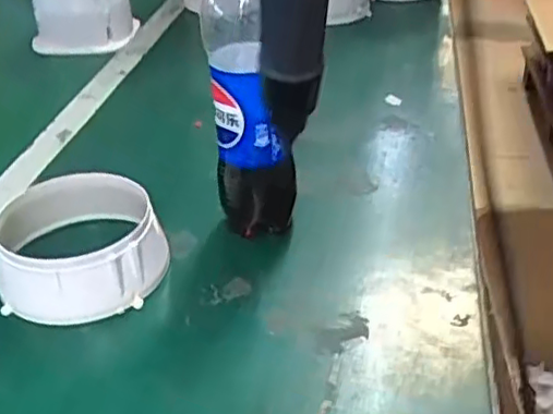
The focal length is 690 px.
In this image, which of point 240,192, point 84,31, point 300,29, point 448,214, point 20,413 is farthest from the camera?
point 84,31

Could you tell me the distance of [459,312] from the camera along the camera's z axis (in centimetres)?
48.1

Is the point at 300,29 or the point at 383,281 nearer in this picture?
the point at 300,29

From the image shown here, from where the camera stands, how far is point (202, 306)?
0.50m

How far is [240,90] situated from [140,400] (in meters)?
0.22

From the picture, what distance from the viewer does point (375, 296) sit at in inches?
19.56

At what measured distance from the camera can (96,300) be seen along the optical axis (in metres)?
0.48

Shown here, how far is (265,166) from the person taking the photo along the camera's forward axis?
0.51 metres

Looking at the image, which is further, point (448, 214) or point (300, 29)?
point (448, 214)

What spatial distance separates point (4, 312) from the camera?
497mm

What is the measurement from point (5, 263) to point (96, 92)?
0.38 meters

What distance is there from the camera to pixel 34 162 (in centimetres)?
67.7

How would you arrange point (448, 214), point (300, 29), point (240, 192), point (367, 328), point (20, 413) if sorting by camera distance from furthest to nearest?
point (448, 214), point (240, 192), point (367, 328), point (20, 413), point (300, 29)

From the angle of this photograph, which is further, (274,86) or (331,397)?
(331,397)

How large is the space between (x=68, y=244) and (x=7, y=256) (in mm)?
117

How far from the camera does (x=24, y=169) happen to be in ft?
2.18

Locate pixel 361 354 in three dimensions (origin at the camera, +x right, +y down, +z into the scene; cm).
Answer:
(5.6, 9.8, 45.6)

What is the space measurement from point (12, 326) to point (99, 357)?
74 millimetres

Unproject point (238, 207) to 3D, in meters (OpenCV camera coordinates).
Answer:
(-0.030, 0.000, 0.546)

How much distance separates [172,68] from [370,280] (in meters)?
0.33

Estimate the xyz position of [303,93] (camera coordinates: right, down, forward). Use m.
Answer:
(0.014, -0.056, 0.342)

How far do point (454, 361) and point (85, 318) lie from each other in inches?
9.91

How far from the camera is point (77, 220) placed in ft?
1.91
